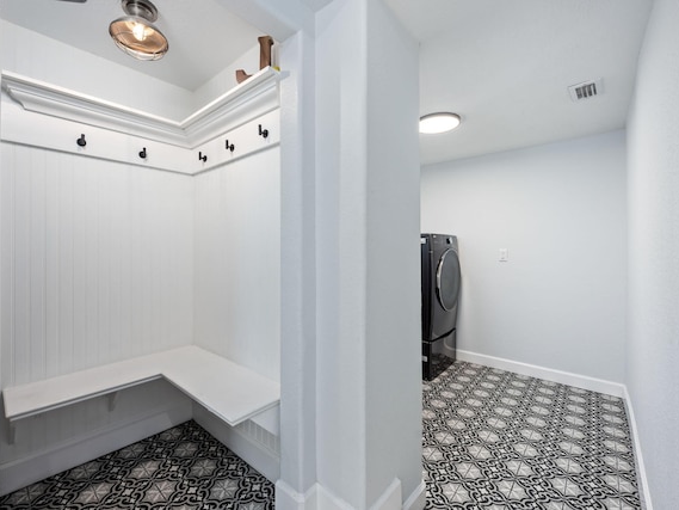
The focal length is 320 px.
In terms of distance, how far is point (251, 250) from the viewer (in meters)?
1.79

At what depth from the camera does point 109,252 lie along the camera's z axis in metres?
1.87

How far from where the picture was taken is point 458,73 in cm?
183

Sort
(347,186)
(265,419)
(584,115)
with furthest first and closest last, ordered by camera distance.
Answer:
(584,115), (265,419), (347,186)

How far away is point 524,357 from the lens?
3170mm

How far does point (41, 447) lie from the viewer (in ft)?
5.34

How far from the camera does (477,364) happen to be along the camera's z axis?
341 cm

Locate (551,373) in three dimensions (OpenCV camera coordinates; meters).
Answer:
(1.91, 1.07, 3.02)

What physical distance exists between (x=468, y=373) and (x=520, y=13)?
2843 mm

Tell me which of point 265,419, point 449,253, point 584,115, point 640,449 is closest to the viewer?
point 265,419

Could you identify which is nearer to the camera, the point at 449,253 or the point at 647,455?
the point at 647,455

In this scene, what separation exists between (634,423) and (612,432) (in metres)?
0.14

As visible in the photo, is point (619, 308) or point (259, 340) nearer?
point (259, 340)

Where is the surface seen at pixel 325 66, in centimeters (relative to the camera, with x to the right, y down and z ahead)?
(-6, -75, 128)

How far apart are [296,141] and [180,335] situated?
164 cm

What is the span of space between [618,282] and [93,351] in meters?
3.82

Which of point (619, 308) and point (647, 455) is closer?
point (647, 455)

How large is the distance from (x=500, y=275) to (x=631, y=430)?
58.9 inches

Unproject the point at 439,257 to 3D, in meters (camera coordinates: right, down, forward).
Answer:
(0.92, 0.02, 3.06)

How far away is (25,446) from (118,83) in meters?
2.11

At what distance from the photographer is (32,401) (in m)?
1.43

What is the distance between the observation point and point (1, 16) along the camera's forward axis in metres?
1.53

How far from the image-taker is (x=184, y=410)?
219 cm
